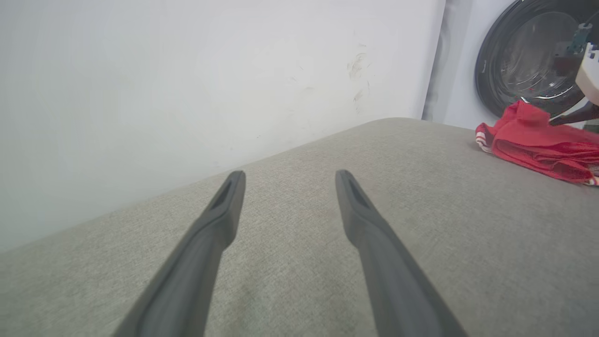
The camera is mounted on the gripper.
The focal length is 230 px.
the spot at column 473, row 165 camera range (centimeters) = 30.7
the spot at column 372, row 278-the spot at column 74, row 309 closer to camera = spot at column 372, row 278
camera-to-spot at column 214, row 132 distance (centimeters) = 46.1
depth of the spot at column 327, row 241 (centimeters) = 18.9
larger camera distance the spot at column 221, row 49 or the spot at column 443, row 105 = spot at column 443, row 105
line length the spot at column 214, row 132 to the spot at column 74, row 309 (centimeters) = 35.7
